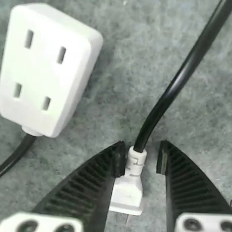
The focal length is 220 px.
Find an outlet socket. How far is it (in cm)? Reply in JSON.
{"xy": [43, 70], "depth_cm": 8.3}
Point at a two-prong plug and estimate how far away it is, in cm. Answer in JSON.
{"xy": [127, 190], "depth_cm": 12.0}
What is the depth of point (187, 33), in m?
0.097
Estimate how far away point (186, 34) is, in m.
0.098
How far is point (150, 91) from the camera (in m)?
0.108
